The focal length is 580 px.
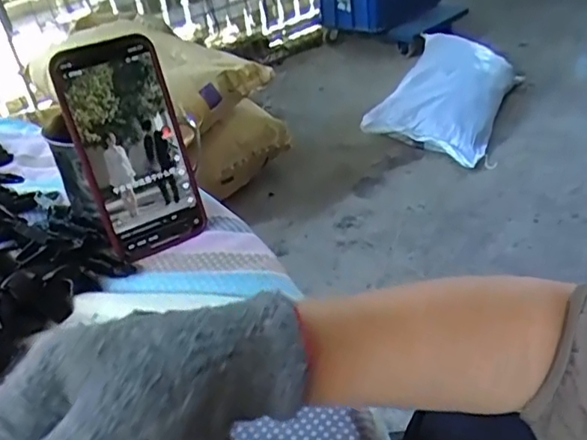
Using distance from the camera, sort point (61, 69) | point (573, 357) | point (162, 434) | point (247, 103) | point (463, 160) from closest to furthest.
point (162, 434), point (573, 357), point (61, 69), point (247, 103), point (463, 160)

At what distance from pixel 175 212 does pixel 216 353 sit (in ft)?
0.831

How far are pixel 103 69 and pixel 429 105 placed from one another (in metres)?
2.056

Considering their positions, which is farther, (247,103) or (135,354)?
(247,103)

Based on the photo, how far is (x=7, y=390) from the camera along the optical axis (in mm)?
220

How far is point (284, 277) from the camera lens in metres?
0.428

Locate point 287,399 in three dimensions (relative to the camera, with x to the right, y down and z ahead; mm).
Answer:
(-3, 78, 250)

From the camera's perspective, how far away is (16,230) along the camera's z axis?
1.508 ft

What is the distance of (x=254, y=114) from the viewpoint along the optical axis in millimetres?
1962

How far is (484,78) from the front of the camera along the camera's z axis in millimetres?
2553

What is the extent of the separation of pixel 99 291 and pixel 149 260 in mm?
45

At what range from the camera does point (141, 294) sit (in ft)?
1.366

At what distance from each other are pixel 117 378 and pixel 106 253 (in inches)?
10.21

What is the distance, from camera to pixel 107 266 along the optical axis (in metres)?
0.439

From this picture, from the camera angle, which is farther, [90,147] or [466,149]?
[466,149]

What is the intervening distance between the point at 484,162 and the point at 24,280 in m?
2.078

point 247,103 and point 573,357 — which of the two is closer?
point 573,357

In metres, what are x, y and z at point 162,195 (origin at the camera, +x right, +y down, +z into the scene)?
(-0.103, -0.019, 0.457)

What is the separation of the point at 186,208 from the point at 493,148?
2.025 meters

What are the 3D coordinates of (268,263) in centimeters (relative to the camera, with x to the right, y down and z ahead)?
(-1.9, 3.3, 43.9)

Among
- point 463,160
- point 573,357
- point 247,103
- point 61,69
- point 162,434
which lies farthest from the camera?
point 463,160

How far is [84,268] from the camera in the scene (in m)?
0.430

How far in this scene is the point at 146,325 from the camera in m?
0.230
